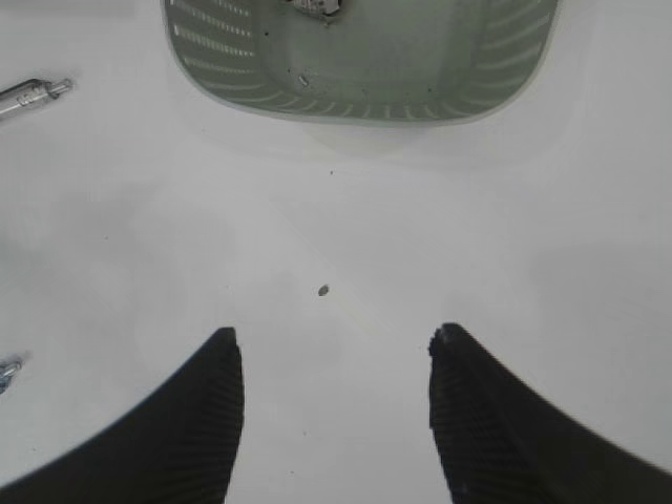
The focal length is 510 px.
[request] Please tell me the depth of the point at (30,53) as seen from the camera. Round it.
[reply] 31 cm
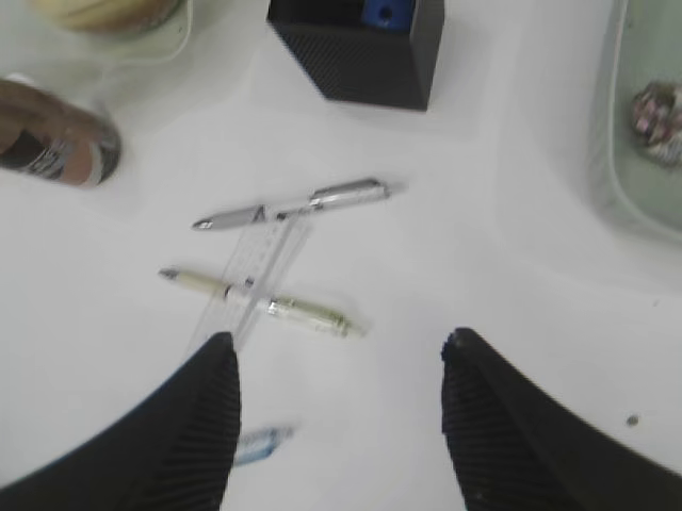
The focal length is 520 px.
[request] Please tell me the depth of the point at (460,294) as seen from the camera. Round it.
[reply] 33 cm
